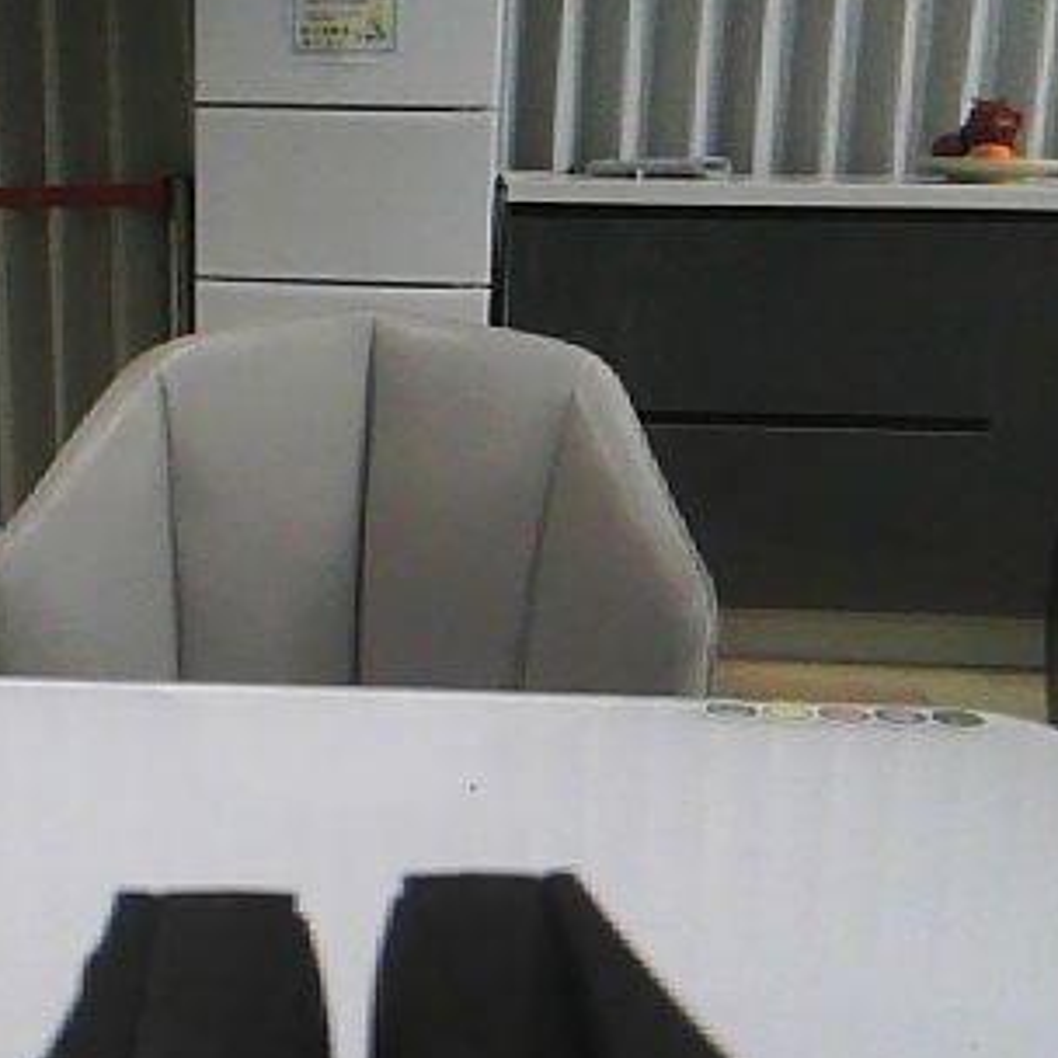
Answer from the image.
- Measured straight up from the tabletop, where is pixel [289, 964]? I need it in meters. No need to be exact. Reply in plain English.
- Measured up from the tabletop, pixel [289, 964] is at 0.24 meters.
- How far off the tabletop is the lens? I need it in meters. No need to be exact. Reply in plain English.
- The camera is 0.29 meters above the tabletop.
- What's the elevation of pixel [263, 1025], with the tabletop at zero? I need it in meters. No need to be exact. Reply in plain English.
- Measured up from the tabletop, pixel [263, 1025] is at 0.24 meters.
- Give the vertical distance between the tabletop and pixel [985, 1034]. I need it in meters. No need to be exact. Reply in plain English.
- Pixel [985, 1034] is 0.00 meters above the tabletop.
